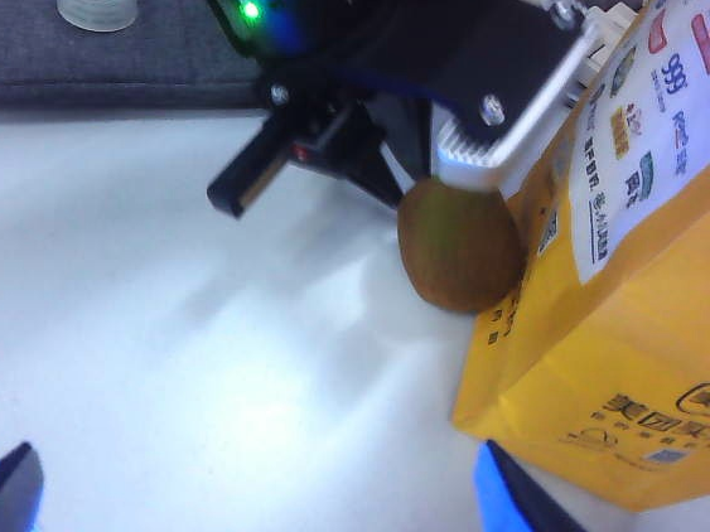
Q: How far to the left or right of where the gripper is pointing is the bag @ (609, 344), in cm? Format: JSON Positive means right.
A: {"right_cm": 10.1}
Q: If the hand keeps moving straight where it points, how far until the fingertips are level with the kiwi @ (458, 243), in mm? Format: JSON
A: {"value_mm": 160}
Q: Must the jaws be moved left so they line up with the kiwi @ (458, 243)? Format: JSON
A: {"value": false}
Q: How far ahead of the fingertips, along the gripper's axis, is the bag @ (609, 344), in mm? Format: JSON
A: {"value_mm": 76}
